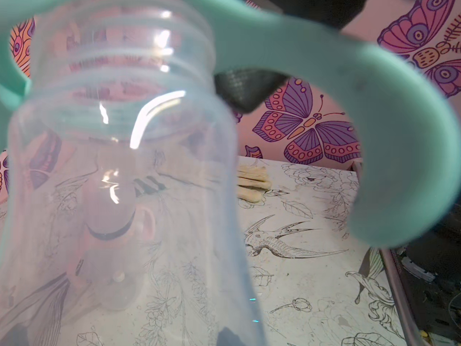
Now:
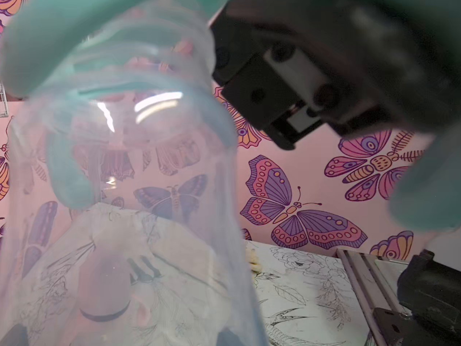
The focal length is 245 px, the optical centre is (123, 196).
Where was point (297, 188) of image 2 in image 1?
[320, 97]
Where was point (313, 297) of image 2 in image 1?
[321, 211]
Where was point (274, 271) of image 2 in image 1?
[284, 187]
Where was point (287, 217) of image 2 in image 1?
[304, 131]
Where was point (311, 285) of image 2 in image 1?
[321, 199]
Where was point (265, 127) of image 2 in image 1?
moved
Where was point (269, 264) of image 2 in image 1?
[279, 181]
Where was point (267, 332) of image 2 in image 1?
[271, 244]
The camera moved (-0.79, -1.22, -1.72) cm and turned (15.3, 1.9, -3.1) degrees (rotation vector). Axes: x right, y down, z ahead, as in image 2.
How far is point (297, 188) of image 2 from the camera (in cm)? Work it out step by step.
Match in image 1: (320, 97)
Lens distortion: small, but non-square pixels can throw off triangulation
Depth by eye ≈ 60.5 cm
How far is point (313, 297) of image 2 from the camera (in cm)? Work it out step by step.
Match in image 1: (321, 211)
Lens distortion: small, but non-square pixels can throw off triangulation
Depth by eye ≈ 45.7 cm
